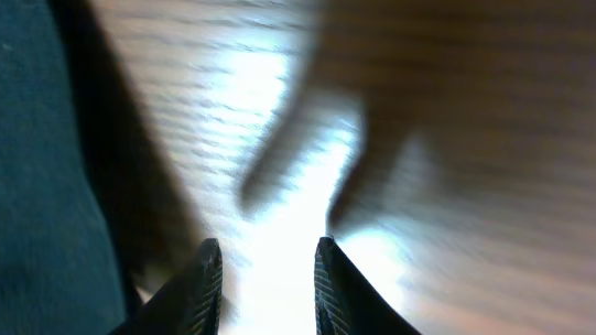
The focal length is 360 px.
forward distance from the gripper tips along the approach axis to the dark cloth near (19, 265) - 3.3 cm.
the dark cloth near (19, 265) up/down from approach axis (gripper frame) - 3.3 cm down.
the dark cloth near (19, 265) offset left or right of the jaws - 9.8 cm to the left.
